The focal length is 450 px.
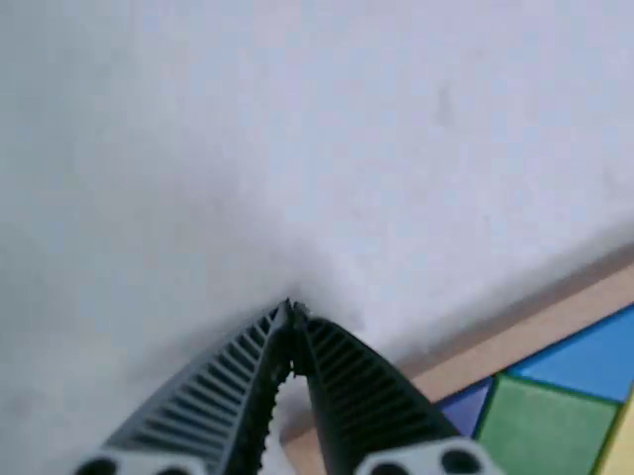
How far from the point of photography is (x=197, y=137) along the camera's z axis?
0.13m

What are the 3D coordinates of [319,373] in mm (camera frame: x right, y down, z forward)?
(1, 31, 101)

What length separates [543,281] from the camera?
0.463 feet

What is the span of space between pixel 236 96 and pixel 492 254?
0.297 feet

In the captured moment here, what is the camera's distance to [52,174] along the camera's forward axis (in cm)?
12.9

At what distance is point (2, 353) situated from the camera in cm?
13.8

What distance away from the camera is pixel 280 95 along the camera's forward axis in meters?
0.13

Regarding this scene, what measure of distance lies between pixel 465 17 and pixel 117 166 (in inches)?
4.23

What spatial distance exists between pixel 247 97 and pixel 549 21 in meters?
0.09

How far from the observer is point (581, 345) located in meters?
0.14

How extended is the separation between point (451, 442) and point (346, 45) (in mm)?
103

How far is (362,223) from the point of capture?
5.35 inches

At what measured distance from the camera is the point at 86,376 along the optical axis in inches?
5.54

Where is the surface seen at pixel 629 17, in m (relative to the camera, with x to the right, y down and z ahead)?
(0.090, -0.064, 0.128)

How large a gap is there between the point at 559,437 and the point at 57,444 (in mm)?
161

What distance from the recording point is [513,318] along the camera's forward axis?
0.454ft

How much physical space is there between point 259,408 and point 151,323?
0.06 meters

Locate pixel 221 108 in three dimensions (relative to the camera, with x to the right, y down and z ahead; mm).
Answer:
(-27, -37, 128)
